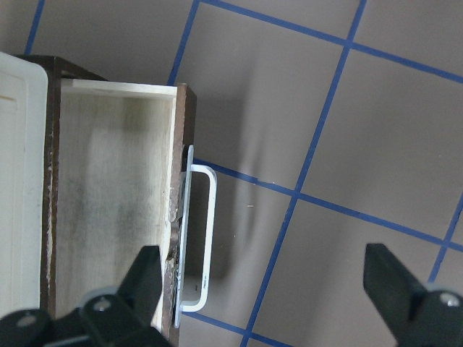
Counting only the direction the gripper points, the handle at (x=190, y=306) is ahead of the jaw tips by 282 millimetres.
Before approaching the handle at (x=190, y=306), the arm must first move 84 millimetres left and 215 millimetres down.
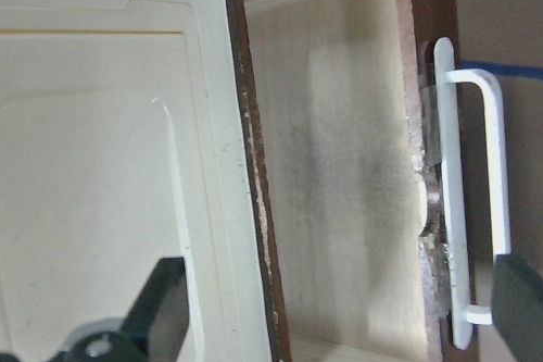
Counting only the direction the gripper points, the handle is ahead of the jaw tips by 151 millimetres.
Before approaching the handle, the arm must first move 92 millimetres right and 107 millimetres down.
